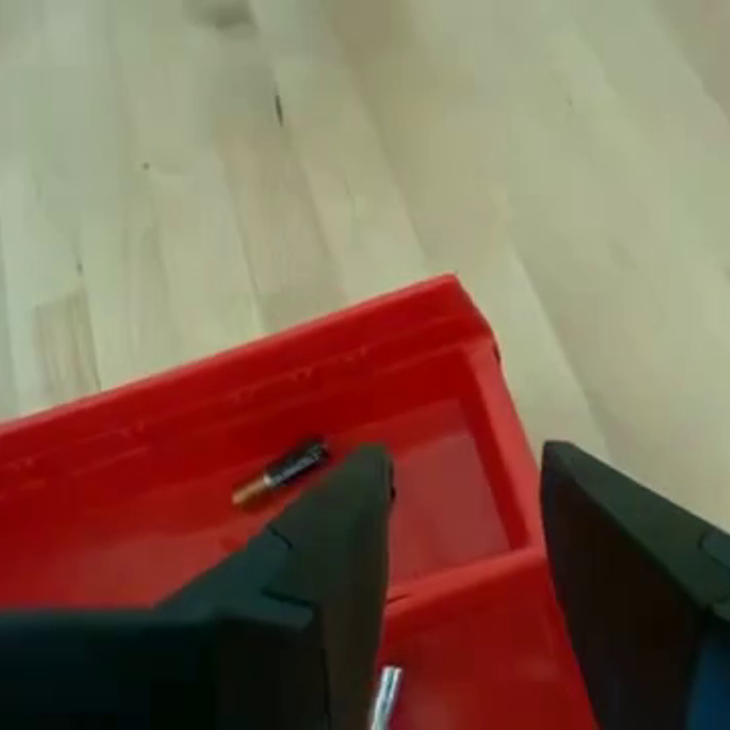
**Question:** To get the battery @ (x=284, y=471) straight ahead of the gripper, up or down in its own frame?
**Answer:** down

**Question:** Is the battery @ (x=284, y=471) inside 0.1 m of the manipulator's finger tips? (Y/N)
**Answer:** N

